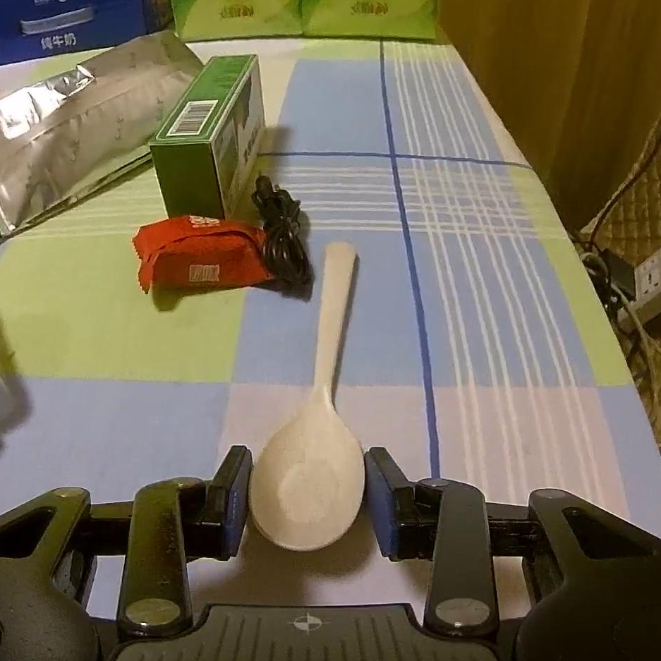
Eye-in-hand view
Tell me whether the silvery foil pouch seen at (63,137) needs to go down or up in the image to reach the white plastic spoon seen at (306,484). Down
in the frame, does the silvery foil pouch seen at (63,137) sit left or right of the red snack packet seen at (188,251)? Left
Against the silvery foil pouch seen at (63,137), is the white plastic spoon seen at (306,484) nearer to or farther from the camera? Reply closer or farther. Closer
Taking the red snack packet seen at (188,251) as the fixed target, in which direction, right or left, must the white plastic spoon seen at (306,484) travel within the frame? Left
Destination is the red snack packet seen at (188,251). Moving the white plastic spoon seen at (306,484) there: closer to the camera or farther from the camera? Farther
To get the red snack packet seen at (188,251) to the silvery foil pouch seen at (63,137), which way does it have to go in the frame: down or up? Up
